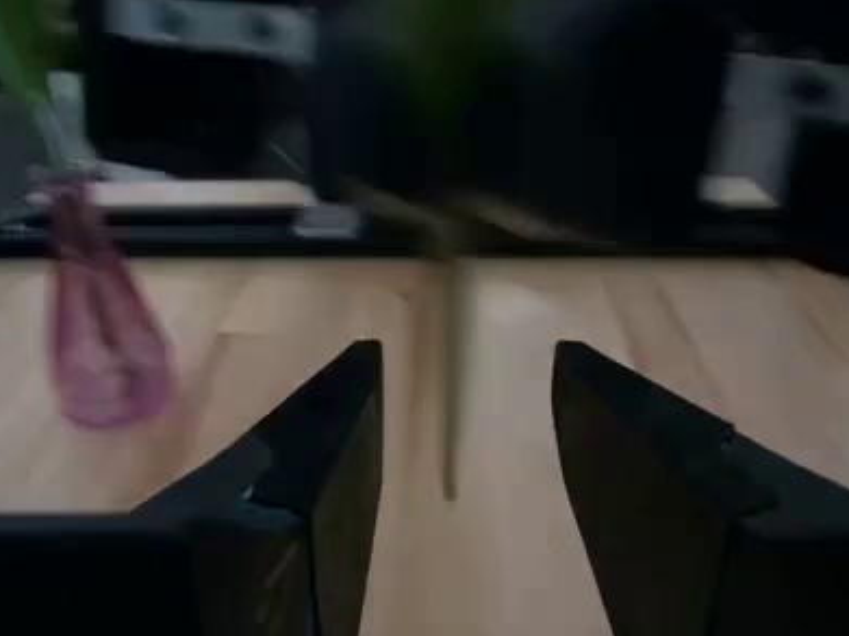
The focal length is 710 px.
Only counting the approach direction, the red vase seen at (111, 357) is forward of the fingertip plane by 26.5 cm.
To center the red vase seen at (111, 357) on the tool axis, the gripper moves 18.6 cm to the left and 13.8 cm down.
